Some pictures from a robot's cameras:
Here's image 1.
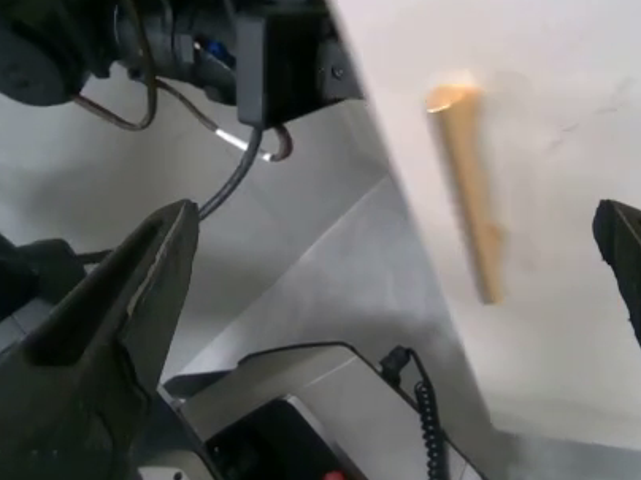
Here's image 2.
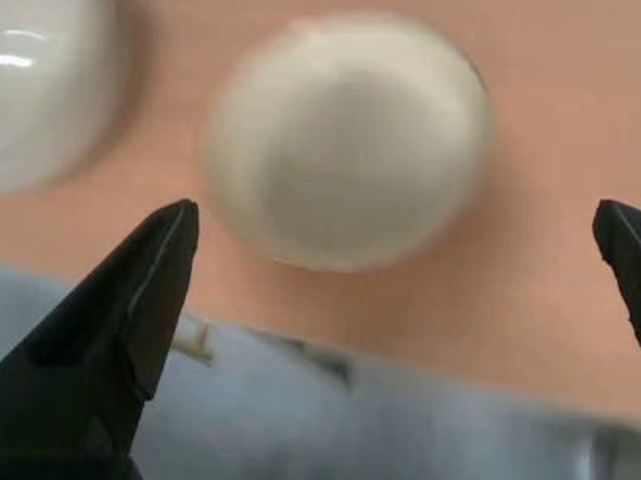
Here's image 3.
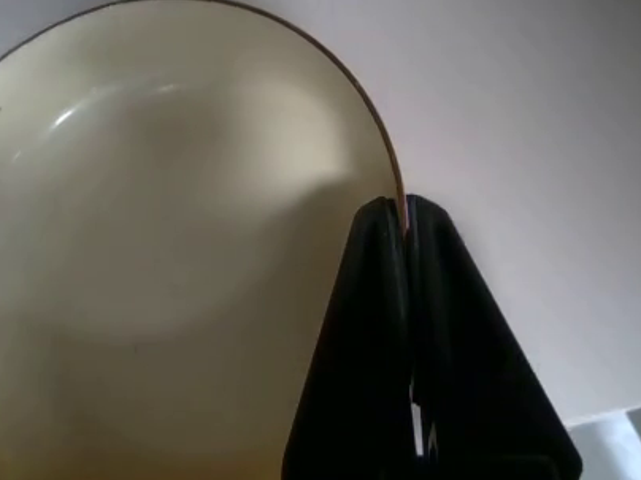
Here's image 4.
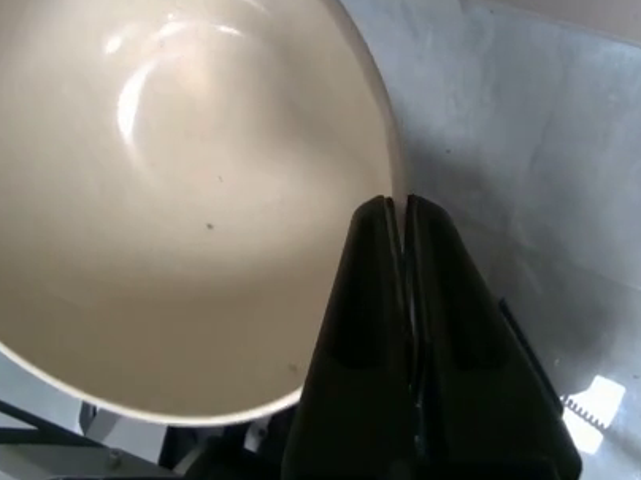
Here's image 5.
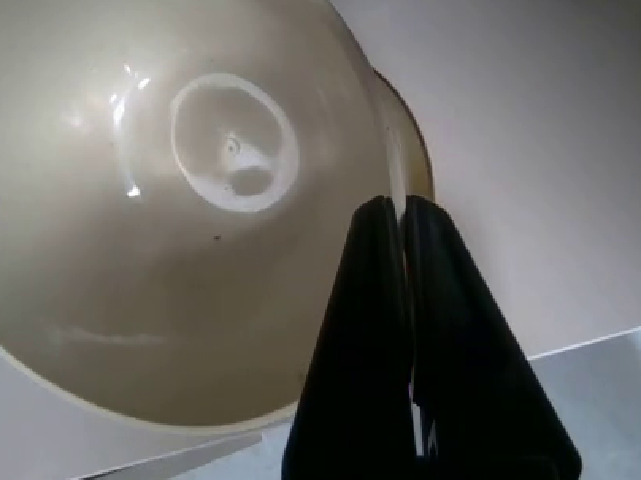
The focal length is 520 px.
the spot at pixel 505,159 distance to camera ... 20.0cm.
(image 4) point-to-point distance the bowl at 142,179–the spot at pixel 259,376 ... 8.6cm.
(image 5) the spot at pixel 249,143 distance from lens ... 19.4cm.
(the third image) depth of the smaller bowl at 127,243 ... 16.8cm.
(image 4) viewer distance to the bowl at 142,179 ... 19.4cm.
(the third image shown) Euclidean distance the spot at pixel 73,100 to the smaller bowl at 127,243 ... 4.7cm.
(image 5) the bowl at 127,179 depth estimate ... 20.0cm.
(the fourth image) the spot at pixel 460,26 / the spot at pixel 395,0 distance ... 9.2cm.
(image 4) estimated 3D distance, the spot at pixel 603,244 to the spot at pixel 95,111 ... 59.5cm.
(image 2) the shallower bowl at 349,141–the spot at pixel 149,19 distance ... 17.2cm.
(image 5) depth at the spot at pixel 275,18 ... 16.0cm.
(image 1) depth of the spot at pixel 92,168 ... 72.1cm.
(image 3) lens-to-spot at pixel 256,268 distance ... 16.1cm.
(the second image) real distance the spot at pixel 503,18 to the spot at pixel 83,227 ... 25.5cm.
